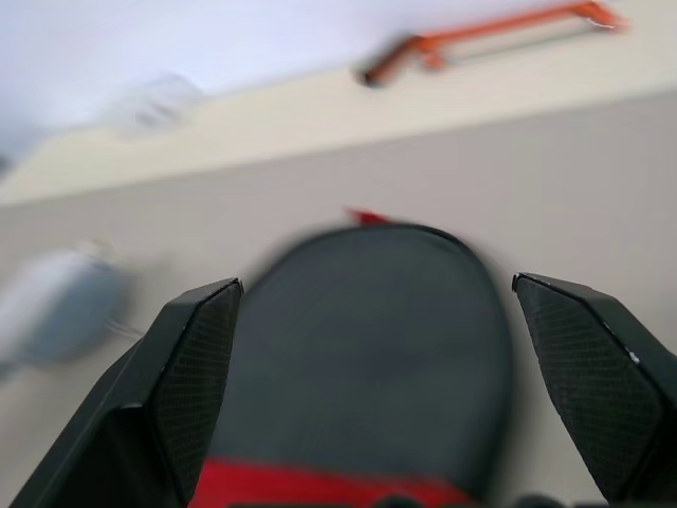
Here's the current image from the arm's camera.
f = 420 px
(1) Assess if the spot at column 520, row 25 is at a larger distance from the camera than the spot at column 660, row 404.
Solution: yes
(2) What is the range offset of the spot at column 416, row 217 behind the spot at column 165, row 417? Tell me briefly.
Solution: The spot at column 416, row 217 is 21.8 cm farther back.
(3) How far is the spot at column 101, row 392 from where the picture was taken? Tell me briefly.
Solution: About 6.1 cm.
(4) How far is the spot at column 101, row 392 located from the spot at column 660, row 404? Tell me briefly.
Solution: Somewhere around 8.2 cm.
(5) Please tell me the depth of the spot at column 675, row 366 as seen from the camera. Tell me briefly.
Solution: The spot at column 675, row 366 sits about 6.3 cm away.
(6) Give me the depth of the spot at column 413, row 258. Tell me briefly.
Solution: Depth: 25.5 cm.
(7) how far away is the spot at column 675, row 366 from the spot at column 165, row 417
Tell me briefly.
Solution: Somewhere around 7.8 cm.
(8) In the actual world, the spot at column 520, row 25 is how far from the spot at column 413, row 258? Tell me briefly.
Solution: Around 31.4 cm.
